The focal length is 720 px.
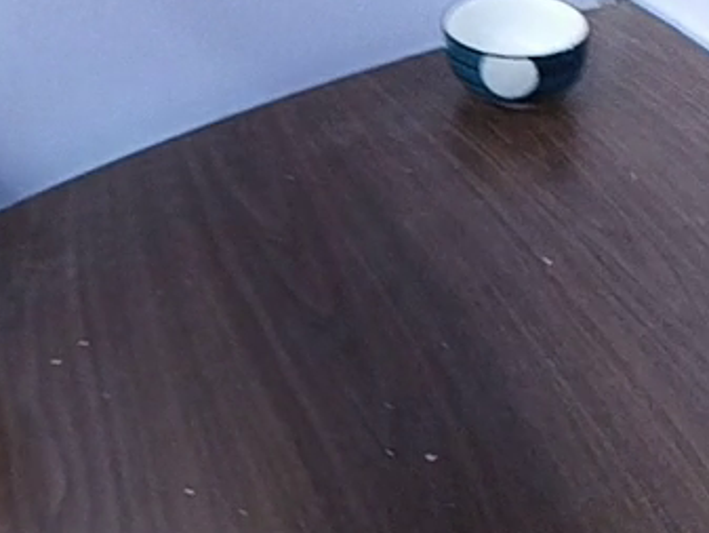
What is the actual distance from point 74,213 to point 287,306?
217mm

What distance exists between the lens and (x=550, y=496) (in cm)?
32.4

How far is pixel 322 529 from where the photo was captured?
32.8 cm

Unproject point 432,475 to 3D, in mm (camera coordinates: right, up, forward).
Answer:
(39, -102, 341)

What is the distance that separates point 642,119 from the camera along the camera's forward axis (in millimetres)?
525

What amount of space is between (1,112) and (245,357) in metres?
0.349

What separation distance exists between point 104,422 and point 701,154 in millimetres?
451

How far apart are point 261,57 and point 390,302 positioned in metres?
0.315

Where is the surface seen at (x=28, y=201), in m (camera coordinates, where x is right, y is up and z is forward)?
(-0.273, 0.060, 0.559)

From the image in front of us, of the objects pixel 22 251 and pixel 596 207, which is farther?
pixel 22 251

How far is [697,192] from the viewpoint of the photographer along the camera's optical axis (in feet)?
1.511

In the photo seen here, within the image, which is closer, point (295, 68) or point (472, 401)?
point (472, 401)

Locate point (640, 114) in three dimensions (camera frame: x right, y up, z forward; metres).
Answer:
(0.226, 0.123, 0.528)

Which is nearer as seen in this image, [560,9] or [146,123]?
[560,9]

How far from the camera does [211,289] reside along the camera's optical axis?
0.453 metres

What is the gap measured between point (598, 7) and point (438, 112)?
0.252 metres

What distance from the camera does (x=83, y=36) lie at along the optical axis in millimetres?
557

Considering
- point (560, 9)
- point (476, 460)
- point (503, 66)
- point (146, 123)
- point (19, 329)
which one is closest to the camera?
point (476, 460)

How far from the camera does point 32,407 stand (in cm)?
40.5

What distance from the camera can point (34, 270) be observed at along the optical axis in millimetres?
496

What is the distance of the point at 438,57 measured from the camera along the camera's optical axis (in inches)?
24.39

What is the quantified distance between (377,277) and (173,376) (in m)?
0.137

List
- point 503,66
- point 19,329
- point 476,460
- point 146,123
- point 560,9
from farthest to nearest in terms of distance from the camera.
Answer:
point 146,123
point 560,9
point 503,66
point 19,329
point 476,460
